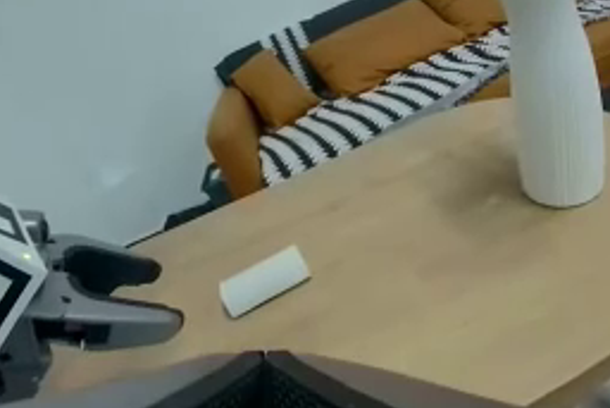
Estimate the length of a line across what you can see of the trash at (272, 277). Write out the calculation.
Physical size ≈ 10.5 cm
Edge pixels: (223, 303), (306, 260)
Size in the image = √((306 - 223)² + (303 - 260)²) = 93 px
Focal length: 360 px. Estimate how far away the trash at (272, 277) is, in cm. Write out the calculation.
Distance from the camera = focal length · physical size / size in the image = 360 · 10.5 / 93 = 40.6 cm
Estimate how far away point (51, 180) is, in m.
1.62
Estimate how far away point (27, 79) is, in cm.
143.8
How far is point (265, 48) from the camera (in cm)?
141.9
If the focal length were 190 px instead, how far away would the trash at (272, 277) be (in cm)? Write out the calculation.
Distance from the camera = focal length · physical size / size in the image = 190 · 10.5 / 93 = 21.5 cm
